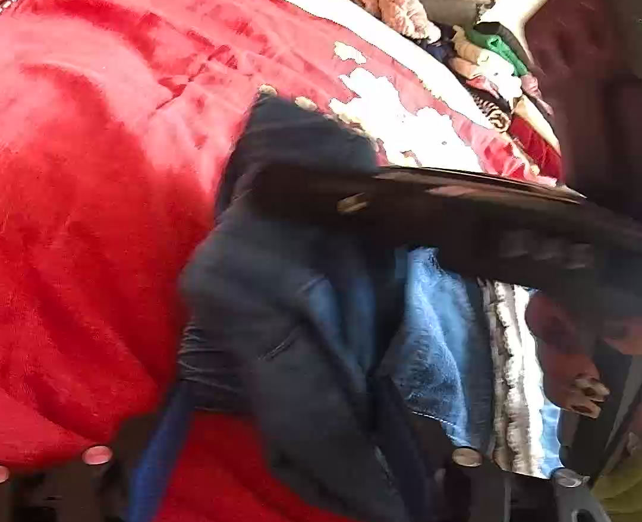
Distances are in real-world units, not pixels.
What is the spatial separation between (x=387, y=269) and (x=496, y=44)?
6.540ft

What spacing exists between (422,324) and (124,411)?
10.3 centimetres

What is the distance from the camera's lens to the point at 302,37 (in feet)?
1.050

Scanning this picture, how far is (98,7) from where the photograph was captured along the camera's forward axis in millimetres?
189

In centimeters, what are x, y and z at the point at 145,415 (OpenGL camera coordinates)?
(-4.5, -4.0, -8.1)

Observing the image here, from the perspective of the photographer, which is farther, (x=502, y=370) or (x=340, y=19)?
(x=340, y=19)

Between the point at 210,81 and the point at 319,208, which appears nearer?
the point at 319,208

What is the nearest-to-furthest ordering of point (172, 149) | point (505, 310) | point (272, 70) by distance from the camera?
point (172, 149) → point (505, 310) → point (272, 70)

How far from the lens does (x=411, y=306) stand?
122mm

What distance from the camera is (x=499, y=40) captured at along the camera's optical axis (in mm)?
1480

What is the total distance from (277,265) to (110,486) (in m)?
0.068

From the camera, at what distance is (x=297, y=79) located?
28.2 centimetres

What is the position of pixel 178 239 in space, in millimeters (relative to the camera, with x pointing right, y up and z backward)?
(-53, 9, -129)

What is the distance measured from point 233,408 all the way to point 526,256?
9.2 centimetres

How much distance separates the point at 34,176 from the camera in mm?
108

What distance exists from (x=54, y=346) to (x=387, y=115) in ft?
1.131

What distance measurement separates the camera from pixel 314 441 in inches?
3.79

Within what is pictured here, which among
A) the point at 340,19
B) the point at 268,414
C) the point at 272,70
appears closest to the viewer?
the point at 268,414

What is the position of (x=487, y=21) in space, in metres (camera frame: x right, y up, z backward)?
(1.042, 1.466, -1.704)

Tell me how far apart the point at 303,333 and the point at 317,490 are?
0.057 meters

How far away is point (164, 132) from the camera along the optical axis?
0.510 feet

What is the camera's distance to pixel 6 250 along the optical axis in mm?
90

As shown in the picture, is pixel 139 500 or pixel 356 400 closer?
pixel 139 500
